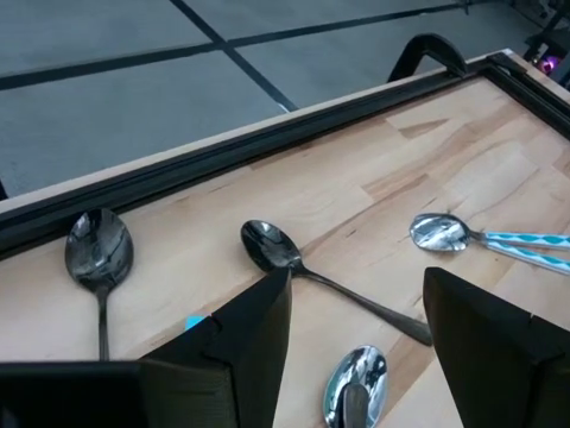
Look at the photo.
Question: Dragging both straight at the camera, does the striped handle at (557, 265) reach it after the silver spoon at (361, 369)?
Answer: yes

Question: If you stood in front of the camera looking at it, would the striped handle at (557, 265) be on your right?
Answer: no

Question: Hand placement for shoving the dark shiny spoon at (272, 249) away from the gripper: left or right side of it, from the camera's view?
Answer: right

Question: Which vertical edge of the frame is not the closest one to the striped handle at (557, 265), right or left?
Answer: left

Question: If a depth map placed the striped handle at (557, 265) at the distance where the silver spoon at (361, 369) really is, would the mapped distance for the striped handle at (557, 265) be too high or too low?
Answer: too low

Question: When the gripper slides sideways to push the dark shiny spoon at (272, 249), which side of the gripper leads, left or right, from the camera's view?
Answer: left

